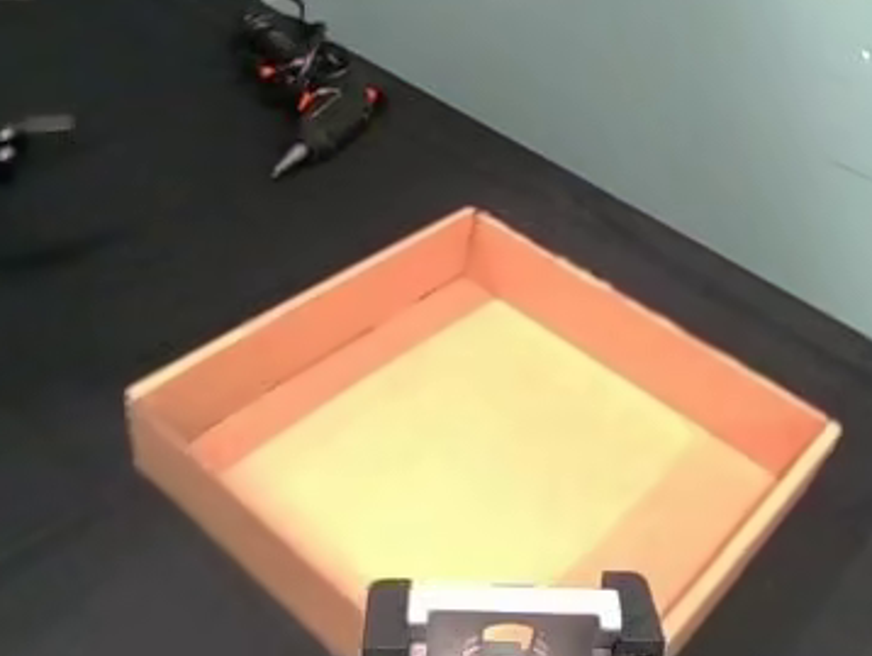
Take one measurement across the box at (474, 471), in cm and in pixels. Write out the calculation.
Actual size ≈ 20.5 cm
Edges: (239, 328), (707, 613)
Size in pixels = sqrt((707 - 239)^2 + (613 - 328)^2) = 548 px
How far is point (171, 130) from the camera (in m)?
0.578
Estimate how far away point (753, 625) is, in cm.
35.6
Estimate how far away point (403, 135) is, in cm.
60.9
